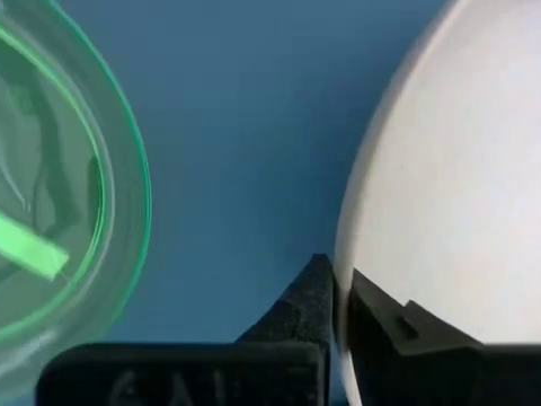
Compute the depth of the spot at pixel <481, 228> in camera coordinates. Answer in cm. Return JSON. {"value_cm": 13.3}
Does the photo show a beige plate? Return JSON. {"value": true}
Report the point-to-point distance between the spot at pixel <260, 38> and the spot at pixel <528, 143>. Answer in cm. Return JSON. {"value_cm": 10.7}
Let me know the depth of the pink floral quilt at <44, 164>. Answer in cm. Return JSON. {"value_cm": null}
